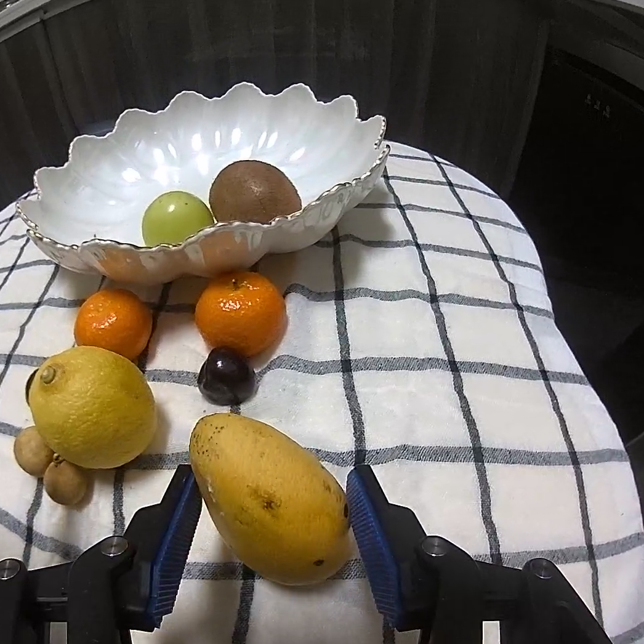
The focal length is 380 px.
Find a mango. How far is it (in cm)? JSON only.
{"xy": [279, 510], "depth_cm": 9.1}
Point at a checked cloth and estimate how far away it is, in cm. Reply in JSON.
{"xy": [423, 359], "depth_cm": 19.8}
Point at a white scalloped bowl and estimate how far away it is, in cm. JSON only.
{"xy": [84, 207], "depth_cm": 28.4}
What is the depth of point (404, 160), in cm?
33.0
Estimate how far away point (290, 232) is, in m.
0.193
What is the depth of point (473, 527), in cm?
14.5
